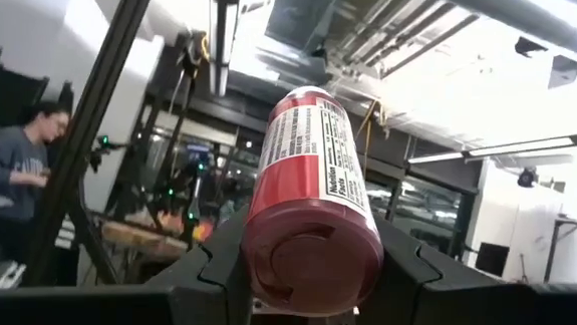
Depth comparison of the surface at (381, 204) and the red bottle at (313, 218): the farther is the surface at (381, 204).
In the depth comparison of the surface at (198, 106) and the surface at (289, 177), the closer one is the surface at (289, 177).
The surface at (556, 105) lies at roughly 3.31 m from the camera.
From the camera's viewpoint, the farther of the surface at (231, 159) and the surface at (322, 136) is the surface at (231, 159).
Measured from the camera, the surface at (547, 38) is 2.18 m away.
